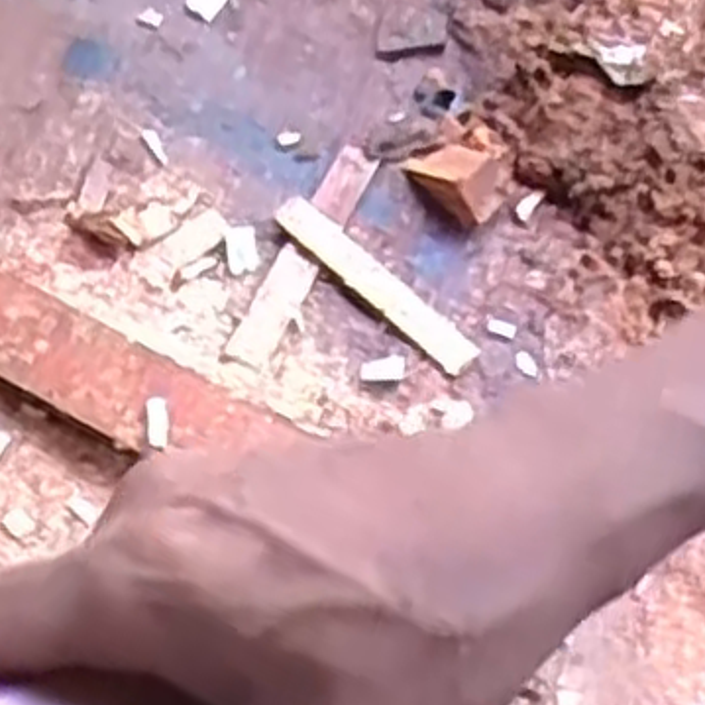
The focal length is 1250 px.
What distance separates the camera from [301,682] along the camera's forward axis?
236 mm

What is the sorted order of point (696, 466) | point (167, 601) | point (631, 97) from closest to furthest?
1. point (167, 601)
2. point (696, 466)
3. point (631, 97)

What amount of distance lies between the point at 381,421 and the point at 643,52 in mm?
537

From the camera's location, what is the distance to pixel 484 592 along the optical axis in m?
0.245

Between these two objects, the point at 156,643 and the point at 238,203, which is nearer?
the point at 156,643

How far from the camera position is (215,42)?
1675 millimetres

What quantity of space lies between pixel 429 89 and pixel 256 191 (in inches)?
10.53

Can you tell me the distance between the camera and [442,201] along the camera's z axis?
1533 mm

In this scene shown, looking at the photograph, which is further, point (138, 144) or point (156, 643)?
point (138, 144)

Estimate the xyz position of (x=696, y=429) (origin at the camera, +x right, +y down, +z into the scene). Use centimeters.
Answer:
(7.4, 1.6, 26.9)

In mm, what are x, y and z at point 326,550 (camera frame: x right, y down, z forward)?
(-5, 38, 242)

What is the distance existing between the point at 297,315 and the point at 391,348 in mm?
119

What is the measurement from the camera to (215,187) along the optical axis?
5.008ft

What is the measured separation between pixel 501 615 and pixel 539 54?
1.361 m

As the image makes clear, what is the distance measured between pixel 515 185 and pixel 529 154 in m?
0.042

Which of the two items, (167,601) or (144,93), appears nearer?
(167,601)

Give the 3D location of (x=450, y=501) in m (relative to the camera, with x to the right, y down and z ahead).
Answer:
(0.020, 0.030, 0.255)

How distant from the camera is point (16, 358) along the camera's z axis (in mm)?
1394

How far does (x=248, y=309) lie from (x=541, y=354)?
352mm

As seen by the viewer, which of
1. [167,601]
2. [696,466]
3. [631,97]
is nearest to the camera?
[167,601]

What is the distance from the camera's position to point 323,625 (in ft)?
0.773

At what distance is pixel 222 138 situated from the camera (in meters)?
1.591

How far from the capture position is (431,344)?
58.04 inches
